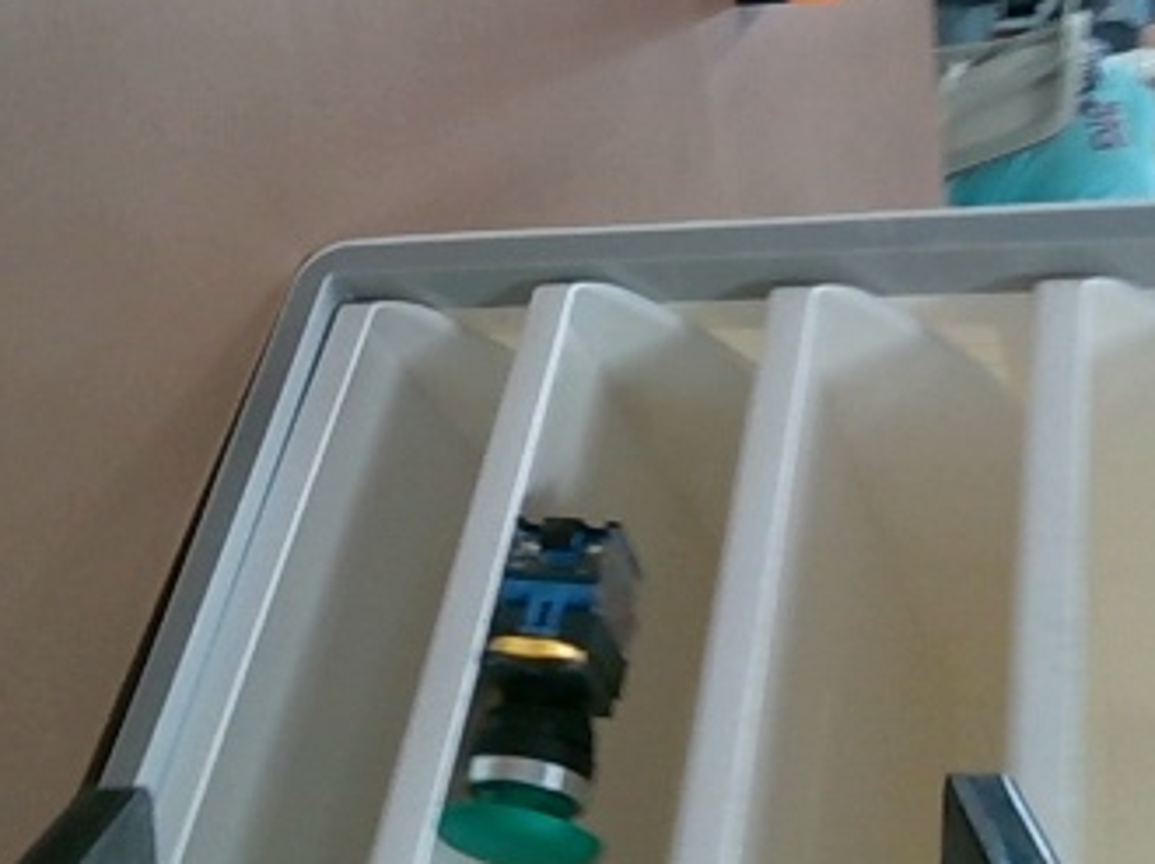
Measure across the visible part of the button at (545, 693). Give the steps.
Physical span: about 3.3 cm
Opposite edges: (476, 683), (615, 704)
Apparent span = sqrt((615 - 476)^2 + (704 - 683)^2) = 141 px
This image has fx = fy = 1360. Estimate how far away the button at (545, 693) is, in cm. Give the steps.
Distance = focal length * physical span / apparent span = 1360 * 3.3 / 141 = 31.8 cm
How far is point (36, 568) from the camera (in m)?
0.31
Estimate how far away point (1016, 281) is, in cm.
34.3
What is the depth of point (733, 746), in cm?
28.4
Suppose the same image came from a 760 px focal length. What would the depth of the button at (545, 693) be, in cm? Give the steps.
Distance = focal length * physical span / apparent span = 760 * 3.3 / 141 = 17.8 cm
